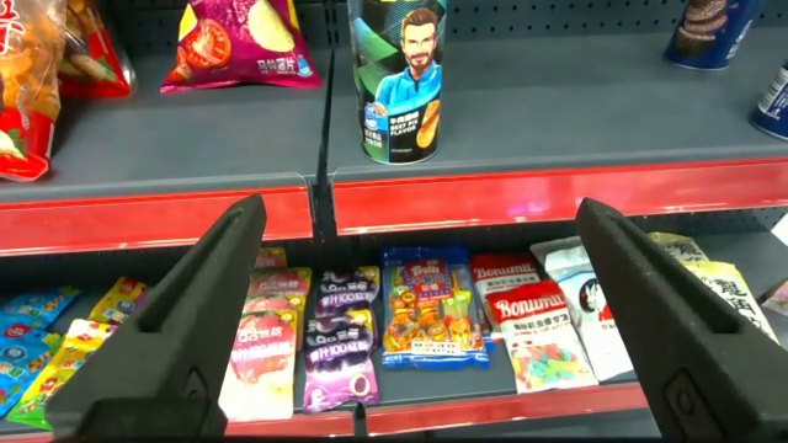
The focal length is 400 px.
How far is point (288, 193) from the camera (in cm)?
29.3
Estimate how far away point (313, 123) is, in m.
0.363
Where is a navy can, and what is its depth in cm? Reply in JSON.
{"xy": [715, 23], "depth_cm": 41.3}
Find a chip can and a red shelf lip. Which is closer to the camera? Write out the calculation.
Chip can: at (398, 26), depth ≈ 24.1 cm
Red shelf lip: at (392, 204), depth ≈ 30.1 cm
Compare the depths: 24.1 < 30.1
Closer: chip can
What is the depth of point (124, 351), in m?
0.071
